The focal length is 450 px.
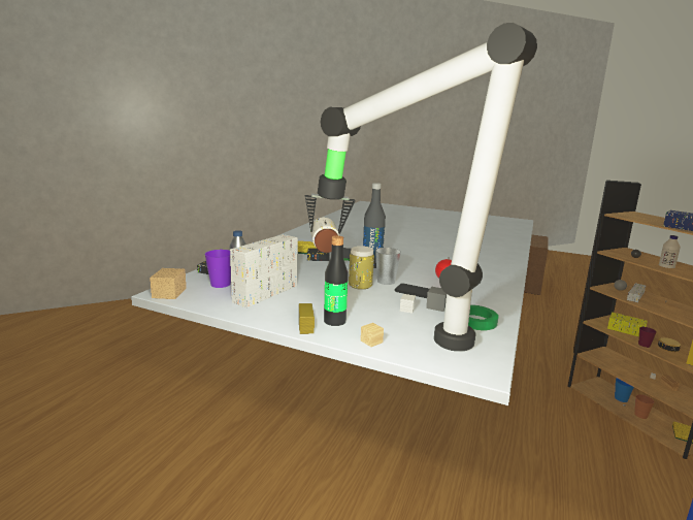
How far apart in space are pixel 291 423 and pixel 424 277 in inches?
43.02

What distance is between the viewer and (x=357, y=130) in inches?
45.98

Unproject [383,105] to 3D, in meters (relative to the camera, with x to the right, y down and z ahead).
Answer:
(0.086, -0.364, 1.045)

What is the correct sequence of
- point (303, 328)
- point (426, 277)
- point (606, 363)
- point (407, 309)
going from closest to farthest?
1. point (303, 328)
2. point (407, 309)
3. point (426, 277)
4. point (606, 363)

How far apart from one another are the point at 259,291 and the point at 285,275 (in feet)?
0.368

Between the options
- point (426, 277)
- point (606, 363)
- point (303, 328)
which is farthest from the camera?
point (606, 363)

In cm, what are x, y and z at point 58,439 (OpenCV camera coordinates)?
(-128.8, 79.9, 200.3)

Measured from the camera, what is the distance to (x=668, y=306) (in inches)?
86.27

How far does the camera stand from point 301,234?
6.679ft

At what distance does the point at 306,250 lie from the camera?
1749 millimetres

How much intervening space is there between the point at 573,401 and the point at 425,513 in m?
1.181

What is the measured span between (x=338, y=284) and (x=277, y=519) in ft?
3.482

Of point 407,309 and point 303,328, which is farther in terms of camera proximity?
point 407,309

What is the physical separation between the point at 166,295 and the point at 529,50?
3.603 feet

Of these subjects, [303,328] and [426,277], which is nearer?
[303,328]

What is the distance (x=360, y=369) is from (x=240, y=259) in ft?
5.302

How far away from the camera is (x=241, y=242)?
56.51 inches

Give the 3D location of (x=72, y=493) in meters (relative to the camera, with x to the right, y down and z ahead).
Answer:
(-1.052, 0.896, 1.731)

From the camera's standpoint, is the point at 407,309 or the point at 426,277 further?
the point at 426,277

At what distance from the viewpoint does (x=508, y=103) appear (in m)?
0.897

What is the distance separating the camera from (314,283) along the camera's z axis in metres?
1.459

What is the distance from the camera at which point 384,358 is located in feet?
3.371

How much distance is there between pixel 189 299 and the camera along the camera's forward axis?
129.3 centimetres
